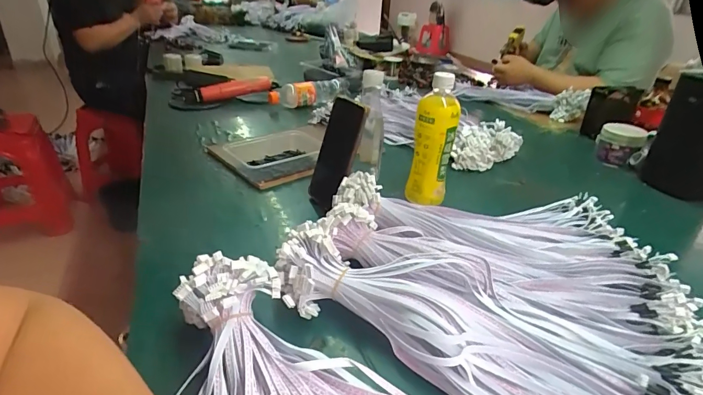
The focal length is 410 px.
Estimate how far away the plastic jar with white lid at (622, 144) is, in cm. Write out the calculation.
Opposite edges: (595, 140), (648, 140)
Actual size ≈ 10.9 cm
Apparent size = 648 - 595 = 53 px
Depth = focal length · actual size / apparent size = 410 · 10.9 / 53 = 84.3 cm
